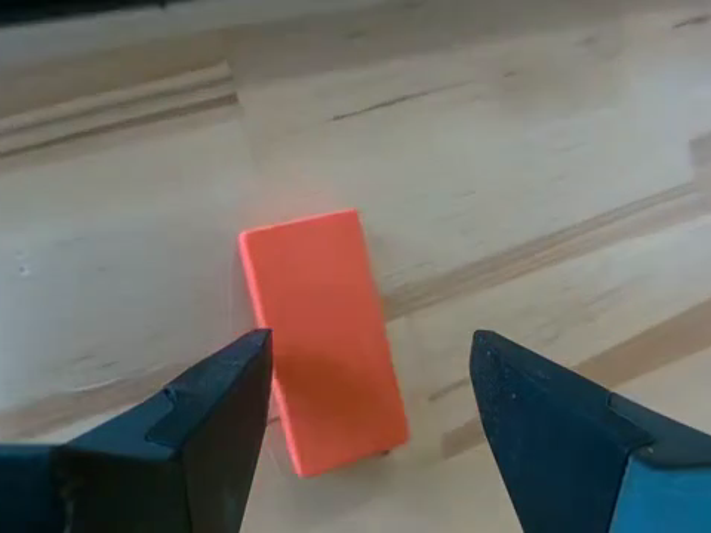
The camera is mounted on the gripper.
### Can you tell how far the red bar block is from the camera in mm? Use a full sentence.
The red bar block lies at roughly 117 millimeters from the camera.

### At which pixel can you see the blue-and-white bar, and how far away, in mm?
I can't find the blue-and-white bar in this picture.

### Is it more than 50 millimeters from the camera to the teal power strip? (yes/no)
No teal power strip in view, so I can't say.

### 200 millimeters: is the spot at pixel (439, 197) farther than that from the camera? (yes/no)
no

